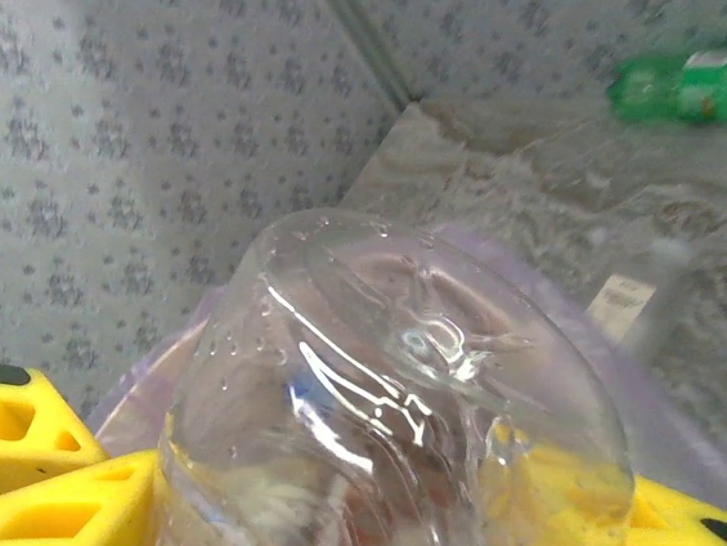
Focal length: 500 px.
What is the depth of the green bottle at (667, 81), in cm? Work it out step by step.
True span ≈ 5.8 cm
Edges: (666, 56), (670, 119)
Span in pixels = √((670 - 666)² + (119 - 56)²) = 63 px
Depth = focal length × true span / span in pixels = 500 × 5.8 / 63 = 46.0 cm
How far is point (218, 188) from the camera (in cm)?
67.5
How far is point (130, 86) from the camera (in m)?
0.58
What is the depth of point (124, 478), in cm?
7.7
